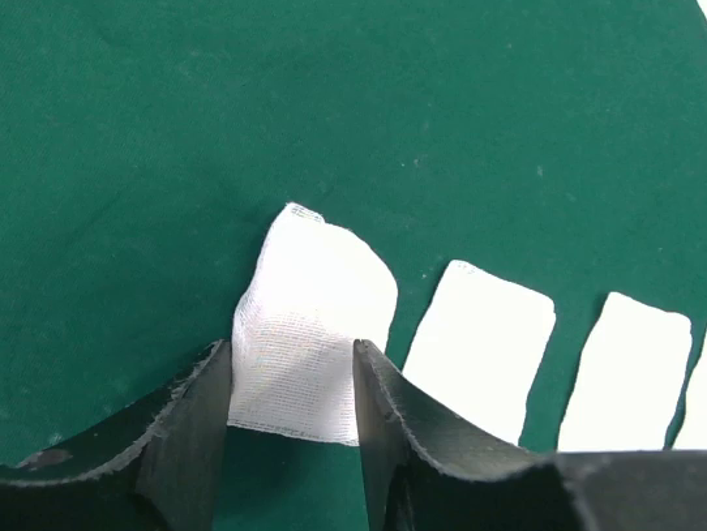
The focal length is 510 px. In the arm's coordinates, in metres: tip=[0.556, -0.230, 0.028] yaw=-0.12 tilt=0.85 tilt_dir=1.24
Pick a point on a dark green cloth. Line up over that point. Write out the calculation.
Dark green cloth: at (114, 114)
Spot straight below the gripper: (288, 342)
Offset right in the image ≈ -0.050 m
Offset up in the image ≈ 0.065 m
Image right, in the arm's axes = (cos(yaw), sin(yaw)) = (cos(-0.12), sin(-0.12)) = (0.993, -0.120)
Image up, in the arm's axes = (-sin(yaw), cos(yaw)) = (0.120, 0.993)
Move = offset right × image right + offset up × image up = -0.050 × (0.993, -0.120) + 0.065 × (0.120, 0.993) = (-0.042, 0.071) m
Goal = tip + move = (0.556, -0.230) + (-0.042, 0.071) = (0.514, -0.159) m
Distance to move = √((-0.042)² + 0.071²) = 0.082 m
Already lined up (within 0.02 m)? 0.082 ≥ 0.02, so no
